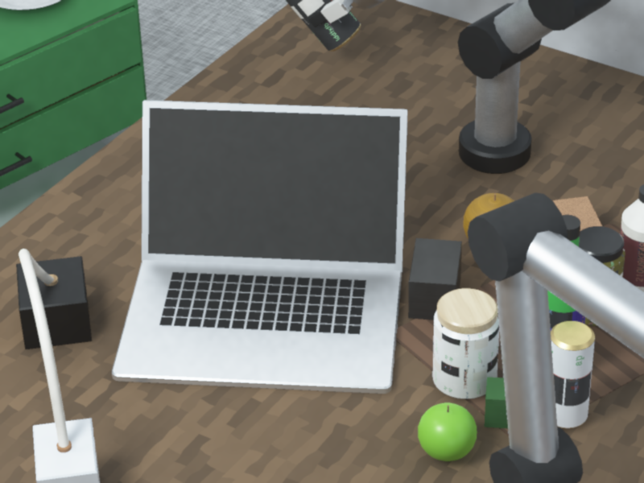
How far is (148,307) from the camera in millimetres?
2453

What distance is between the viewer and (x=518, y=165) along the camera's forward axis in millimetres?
2696

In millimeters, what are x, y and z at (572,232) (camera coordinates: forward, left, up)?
(2209, -299, 11)

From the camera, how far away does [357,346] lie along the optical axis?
93.77 inches

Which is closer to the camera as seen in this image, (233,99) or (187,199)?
(187,199)

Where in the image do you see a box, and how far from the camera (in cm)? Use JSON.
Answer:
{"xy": [432, 275], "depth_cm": 240.9}

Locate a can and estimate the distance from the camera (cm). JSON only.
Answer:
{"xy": [571, 371], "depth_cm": 220.6}

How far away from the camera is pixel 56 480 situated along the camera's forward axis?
2090 millimetres

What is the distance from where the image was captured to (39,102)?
3378mm

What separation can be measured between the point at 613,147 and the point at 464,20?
0.421m

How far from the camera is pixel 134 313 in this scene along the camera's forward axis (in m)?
2.443

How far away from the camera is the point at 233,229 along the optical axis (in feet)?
8.249

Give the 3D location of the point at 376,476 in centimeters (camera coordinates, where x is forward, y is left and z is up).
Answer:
(221.1, -6.5, -28.1)

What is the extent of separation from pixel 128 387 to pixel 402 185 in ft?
1.507

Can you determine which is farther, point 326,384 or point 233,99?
point 233,99

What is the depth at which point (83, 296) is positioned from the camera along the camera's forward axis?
7.813 ft

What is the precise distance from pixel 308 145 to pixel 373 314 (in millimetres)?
246

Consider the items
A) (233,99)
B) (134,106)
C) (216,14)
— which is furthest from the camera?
(216,14)
